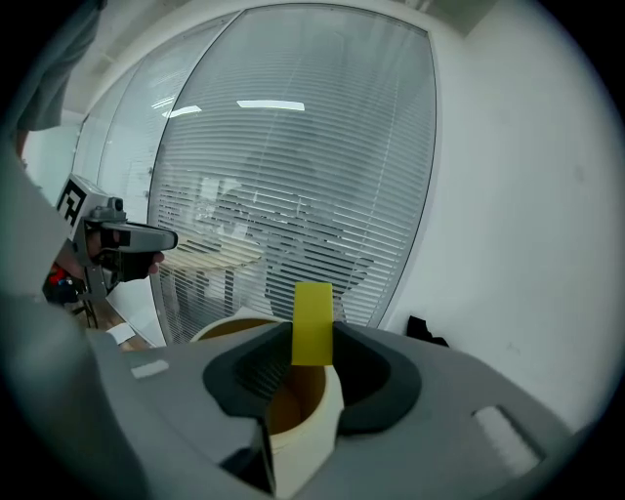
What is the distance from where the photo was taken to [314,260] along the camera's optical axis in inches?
19.56

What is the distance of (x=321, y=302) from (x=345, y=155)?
475mm

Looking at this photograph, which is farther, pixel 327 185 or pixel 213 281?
pixel 213 281

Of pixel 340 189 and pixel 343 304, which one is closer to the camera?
pixel 340 189

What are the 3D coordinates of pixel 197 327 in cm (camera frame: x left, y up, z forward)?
(57.3, -39.7, 56.7)

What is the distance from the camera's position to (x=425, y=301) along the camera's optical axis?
1.506 ft

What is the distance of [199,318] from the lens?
21.93 inches

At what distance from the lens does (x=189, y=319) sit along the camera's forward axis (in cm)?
56.4

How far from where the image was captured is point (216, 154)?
0.423m

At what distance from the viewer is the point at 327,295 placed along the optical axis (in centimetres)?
12.5

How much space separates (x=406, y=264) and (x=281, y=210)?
46.1cm

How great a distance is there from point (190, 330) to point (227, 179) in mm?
762

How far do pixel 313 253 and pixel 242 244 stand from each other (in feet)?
0.832

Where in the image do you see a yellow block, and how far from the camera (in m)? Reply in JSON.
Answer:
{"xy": [313, 321], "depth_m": 0.115}

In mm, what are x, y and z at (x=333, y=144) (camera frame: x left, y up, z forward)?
(-67, 342, 424)

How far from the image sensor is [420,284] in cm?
45.4

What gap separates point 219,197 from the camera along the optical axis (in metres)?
0.459
